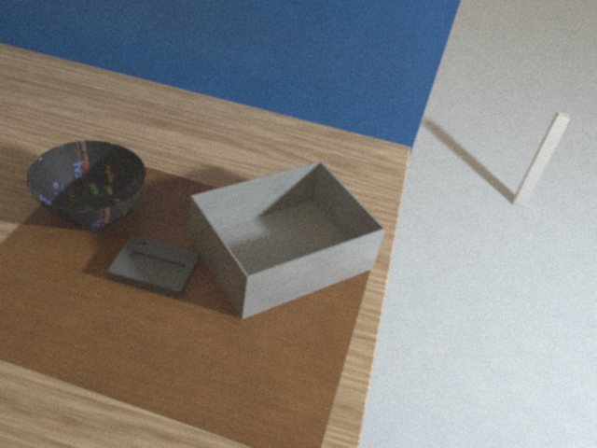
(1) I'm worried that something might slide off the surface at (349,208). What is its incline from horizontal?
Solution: 90°
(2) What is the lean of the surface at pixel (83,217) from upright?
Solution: 23°
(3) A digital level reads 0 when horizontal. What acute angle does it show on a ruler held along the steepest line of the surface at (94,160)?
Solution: 64°
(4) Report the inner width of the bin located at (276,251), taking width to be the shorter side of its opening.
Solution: 5.9 inches
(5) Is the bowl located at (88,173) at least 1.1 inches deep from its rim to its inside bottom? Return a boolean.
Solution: true
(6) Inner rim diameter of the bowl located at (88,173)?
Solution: 5.7 inches
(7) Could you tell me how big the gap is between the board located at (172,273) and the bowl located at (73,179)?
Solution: 1.1 inches
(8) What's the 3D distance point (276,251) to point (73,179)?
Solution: 12.0 inches
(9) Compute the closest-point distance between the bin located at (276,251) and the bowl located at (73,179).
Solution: 2.7 inches
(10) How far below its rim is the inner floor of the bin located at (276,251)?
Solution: 2.9 inches
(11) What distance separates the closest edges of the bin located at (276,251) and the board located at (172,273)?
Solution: 0.2 inches
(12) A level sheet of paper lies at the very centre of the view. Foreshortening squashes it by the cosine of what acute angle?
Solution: 48°
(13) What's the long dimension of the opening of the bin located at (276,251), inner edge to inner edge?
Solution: 7.7 inches
